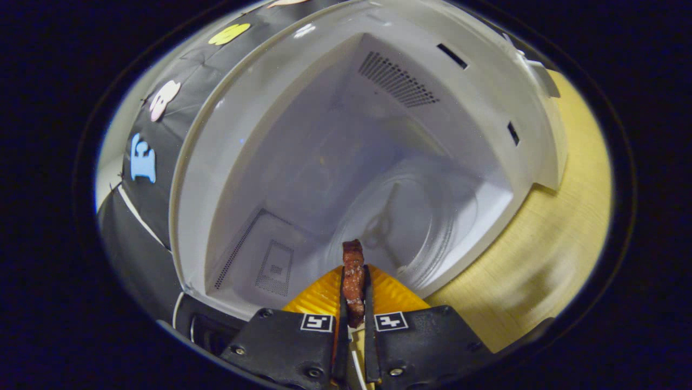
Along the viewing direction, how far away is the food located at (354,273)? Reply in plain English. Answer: Along the camera's viewing axis, the food located at (354,273) is 10.5 cm out.
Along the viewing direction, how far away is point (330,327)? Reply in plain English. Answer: Along the camera's viewing axis, point (330,327) is 5.6 cm out.
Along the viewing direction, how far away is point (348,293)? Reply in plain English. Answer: Along the camera's viewing axis, point (348,293) is 8.8 cm out.
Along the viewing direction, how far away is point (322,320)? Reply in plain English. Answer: Along the camera's viewing axis, point (322,320) is 6.1 cm out.
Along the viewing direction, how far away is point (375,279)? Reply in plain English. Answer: Along the camera's viewing axis, point (375,279) is 10.6 cm out.
